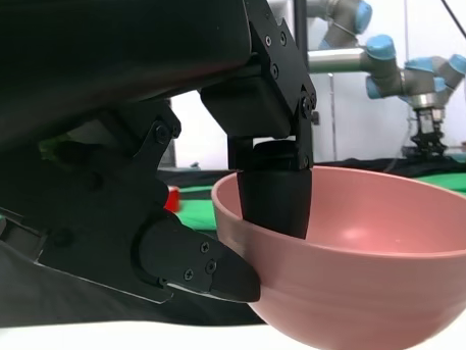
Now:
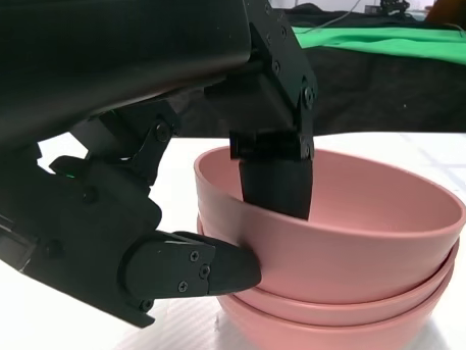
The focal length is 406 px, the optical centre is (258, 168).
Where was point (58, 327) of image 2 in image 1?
out of view
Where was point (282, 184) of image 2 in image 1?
moved
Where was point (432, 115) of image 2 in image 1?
out of view
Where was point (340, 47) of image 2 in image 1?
hidden
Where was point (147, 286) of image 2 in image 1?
on the gripper
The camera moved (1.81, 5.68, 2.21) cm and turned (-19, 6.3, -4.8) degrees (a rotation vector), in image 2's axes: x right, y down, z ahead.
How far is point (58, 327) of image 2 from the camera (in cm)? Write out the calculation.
Same point in image 1: out of view, so can't triangulate
Depth by eye ~ 21.2 cm
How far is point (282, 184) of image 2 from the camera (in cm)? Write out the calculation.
Same point in image 1: it moved, so can't triangulate
Depth by eye ~ 13.9 cm
